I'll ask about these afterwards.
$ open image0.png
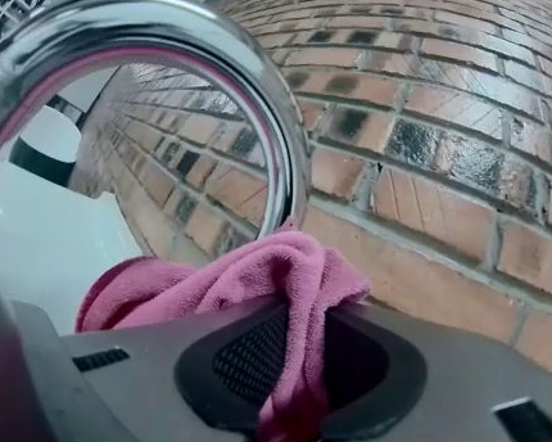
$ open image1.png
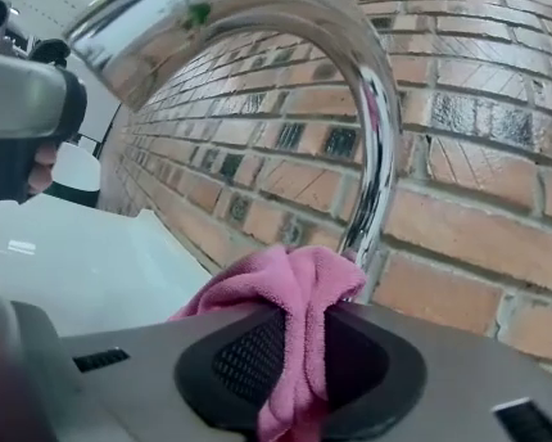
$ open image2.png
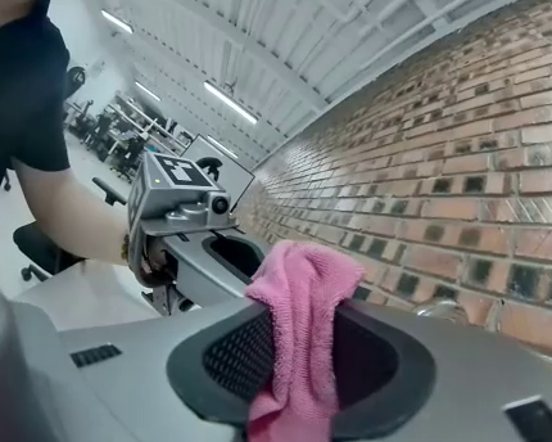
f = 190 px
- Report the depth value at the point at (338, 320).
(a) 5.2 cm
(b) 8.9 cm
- b
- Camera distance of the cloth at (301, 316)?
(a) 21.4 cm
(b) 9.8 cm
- b
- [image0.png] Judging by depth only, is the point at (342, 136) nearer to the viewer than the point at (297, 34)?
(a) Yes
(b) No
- a
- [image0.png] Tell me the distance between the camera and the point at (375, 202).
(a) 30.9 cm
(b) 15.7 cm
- b
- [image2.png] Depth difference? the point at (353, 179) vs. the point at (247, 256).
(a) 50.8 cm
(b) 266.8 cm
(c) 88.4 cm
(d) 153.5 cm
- a
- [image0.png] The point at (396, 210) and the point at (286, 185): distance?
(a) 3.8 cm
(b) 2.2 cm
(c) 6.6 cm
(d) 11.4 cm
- d
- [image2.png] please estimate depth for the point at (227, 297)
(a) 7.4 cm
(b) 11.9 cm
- b
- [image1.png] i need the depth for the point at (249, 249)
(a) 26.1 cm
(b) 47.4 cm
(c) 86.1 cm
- a
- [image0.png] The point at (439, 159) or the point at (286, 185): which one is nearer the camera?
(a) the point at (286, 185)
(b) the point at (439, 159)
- a
